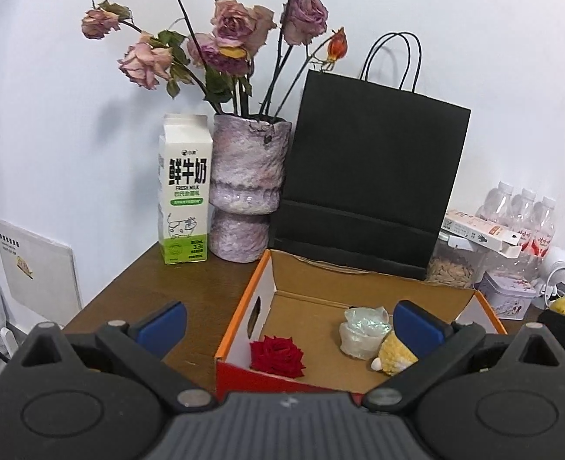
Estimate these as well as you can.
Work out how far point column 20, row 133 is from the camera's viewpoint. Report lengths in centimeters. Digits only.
66.4
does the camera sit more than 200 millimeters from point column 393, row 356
yes
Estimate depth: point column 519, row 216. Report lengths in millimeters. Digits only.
529
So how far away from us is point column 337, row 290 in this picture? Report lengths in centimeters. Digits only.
46.5
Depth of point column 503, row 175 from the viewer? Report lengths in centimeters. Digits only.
52.8
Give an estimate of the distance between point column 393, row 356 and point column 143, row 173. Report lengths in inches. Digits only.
23.2
